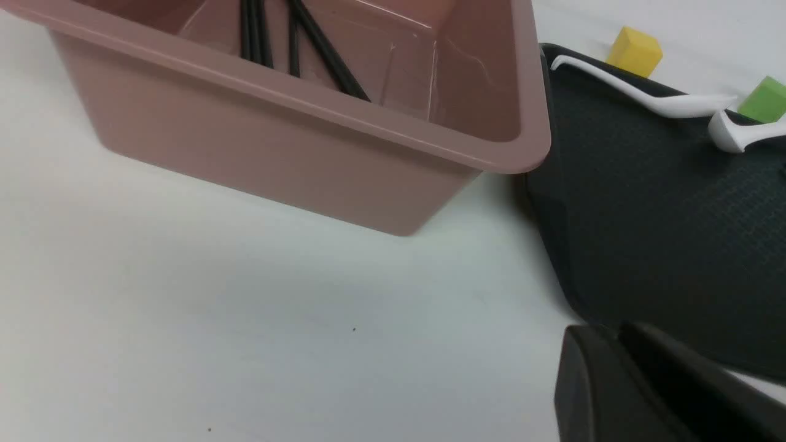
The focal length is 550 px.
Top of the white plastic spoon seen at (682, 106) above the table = 3.1 cm
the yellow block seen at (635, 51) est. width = 4.3 cm
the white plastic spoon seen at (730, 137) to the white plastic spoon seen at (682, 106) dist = 4.5 cm
